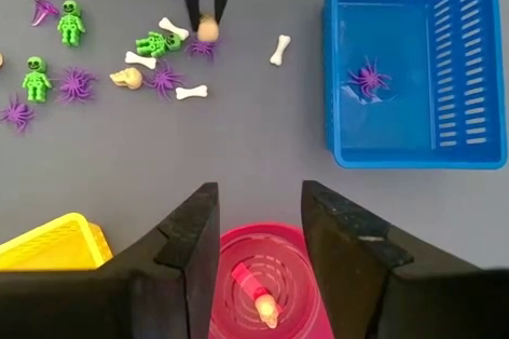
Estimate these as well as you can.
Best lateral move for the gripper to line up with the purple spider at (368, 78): right.
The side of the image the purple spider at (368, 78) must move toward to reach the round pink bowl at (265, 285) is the left.
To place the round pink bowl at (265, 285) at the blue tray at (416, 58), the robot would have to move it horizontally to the right in the image.
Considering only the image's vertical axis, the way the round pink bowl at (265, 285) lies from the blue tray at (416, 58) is down.
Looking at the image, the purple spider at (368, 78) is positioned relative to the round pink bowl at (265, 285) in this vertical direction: up.
